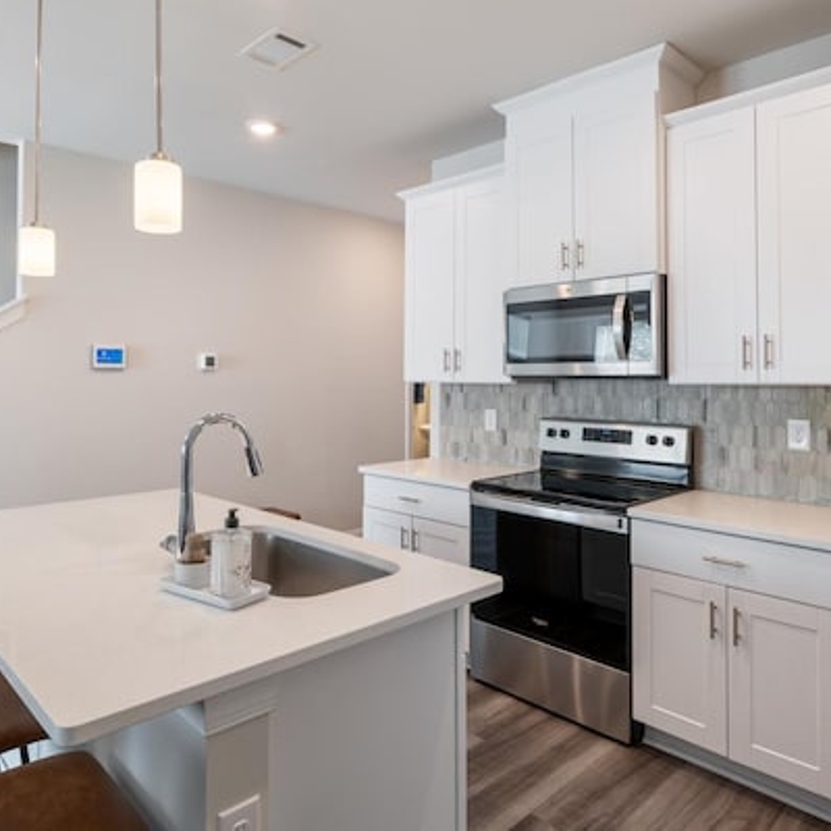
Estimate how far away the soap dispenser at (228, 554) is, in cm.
143.8
